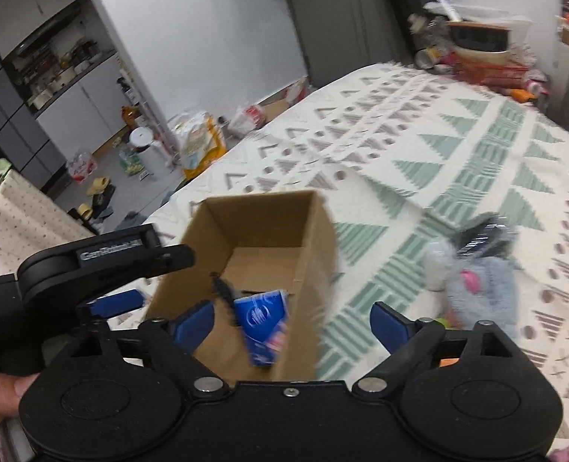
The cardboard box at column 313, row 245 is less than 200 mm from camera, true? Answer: No
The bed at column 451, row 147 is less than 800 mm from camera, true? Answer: Yes
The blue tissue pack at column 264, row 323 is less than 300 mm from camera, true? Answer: Yes
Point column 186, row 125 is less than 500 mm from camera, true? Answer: No
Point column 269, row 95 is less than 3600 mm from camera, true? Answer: Yes
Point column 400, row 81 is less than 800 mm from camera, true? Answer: Yes
